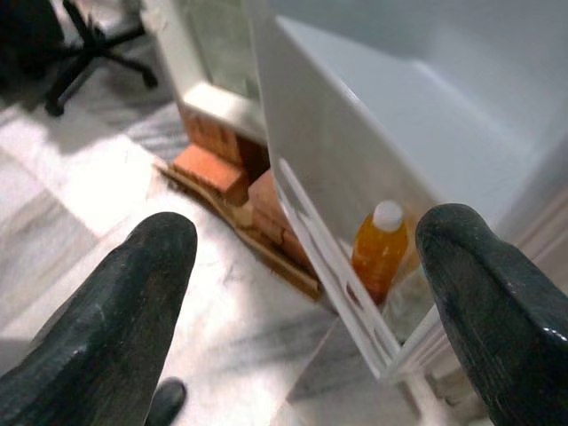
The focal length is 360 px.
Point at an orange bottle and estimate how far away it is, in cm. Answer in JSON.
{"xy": [379, 248], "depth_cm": 38.9}
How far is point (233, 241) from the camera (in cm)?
92.8
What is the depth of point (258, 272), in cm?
87.4
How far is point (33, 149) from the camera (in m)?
1.209
